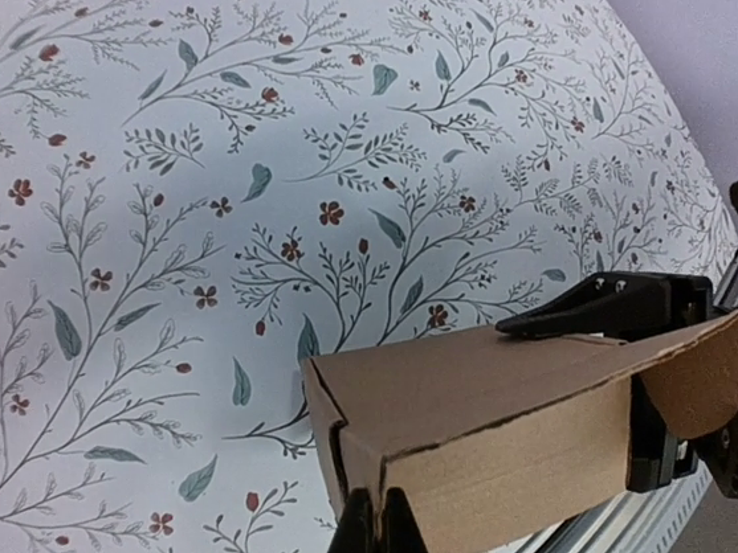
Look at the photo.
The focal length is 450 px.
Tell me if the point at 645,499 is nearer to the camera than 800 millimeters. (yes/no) yes
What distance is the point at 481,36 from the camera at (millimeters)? Looks like 374 millimeters.
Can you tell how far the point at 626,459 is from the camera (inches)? Roughly 5.7 inches.
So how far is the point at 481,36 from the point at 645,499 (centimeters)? It's about 46.6 centimeters.
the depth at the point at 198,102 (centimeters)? I'd estimate 26.5 centimeters.
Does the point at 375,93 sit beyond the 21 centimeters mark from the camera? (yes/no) yes
